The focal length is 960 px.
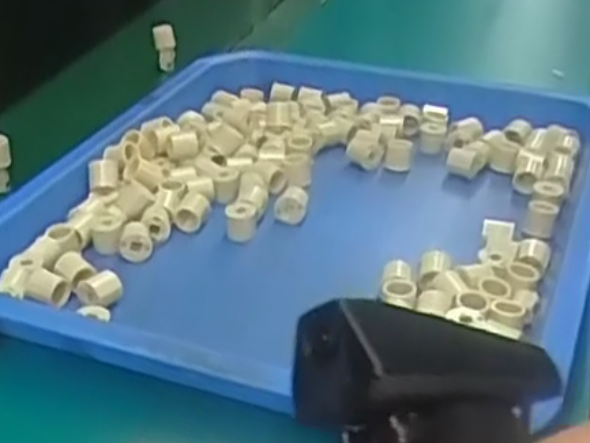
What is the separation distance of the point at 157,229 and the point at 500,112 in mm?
319

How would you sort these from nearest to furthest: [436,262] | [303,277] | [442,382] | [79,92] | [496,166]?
[442,382], [436,262], [303,277], [496,166], [79,92]

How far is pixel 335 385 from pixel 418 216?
0.460m

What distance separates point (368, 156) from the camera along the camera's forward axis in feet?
2.340

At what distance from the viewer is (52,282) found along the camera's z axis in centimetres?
54.8

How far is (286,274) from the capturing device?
627 mm

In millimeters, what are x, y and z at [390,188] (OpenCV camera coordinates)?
(67, -23, 695)

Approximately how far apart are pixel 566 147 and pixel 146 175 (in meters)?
0.313

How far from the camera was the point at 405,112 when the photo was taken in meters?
0.784

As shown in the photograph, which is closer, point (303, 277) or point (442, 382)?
point (442, 382)

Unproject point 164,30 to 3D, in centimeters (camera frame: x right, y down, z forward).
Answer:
(-12.6, -18.4, 93.0)

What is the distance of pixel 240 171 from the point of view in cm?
66.2

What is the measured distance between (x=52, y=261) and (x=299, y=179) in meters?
0.193

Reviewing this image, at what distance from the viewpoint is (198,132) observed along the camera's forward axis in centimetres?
69.3

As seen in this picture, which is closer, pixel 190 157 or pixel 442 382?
pixel 442 382

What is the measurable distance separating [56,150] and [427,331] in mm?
852

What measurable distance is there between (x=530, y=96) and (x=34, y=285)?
0.431 metres

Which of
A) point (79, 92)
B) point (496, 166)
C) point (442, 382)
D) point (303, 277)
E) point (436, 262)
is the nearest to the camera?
point (442, 382)

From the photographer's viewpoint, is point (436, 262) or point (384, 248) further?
point (384, 248)

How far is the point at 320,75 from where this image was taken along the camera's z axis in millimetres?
824

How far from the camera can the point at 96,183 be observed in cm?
64.1

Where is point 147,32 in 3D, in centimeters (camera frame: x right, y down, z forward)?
(-14.4, -18.6, 94.2)

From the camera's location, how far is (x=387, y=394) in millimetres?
222
